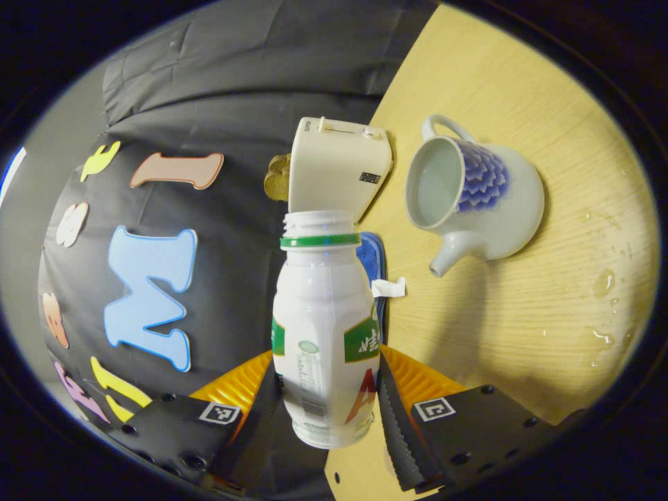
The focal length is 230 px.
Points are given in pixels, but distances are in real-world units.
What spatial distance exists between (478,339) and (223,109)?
0.909 metres

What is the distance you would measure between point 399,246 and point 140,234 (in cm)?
62.4

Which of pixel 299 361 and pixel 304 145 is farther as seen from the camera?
pixel 304 145

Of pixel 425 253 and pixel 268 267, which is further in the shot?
pixel 268 267

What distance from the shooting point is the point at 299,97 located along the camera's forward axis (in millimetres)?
551

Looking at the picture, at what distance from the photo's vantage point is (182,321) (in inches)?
15.63

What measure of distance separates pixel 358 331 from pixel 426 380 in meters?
0.050

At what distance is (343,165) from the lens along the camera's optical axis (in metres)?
0.332

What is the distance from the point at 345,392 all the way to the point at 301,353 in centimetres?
3.6

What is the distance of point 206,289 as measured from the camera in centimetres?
43.6

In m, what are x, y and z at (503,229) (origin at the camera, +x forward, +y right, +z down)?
(0.099, 0.097, -0.014)

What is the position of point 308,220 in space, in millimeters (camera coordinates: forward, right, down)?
(97, -11, -15)

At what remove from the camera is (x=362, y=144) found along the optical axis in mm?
317

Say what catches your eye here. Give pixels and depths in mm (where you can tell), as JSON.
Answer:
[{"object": "blue cloth", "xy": [374, 268], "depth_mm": 326}, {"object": "wooden table", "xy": [517, 334]}, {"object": "water bottle", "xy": [325, 327]}, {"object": "teapot", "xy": [472, 198], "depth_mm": 94}, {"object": "white toaster", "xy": [337, 167], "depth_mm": 335}]

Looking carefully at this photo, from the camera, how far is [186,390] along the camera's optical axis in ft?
1.118

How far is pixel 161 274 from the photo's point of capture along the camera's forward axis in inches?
16.36

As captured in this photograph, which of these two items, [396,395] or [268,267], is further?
[268,267]

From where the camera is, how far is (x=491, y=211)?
9.5 cm
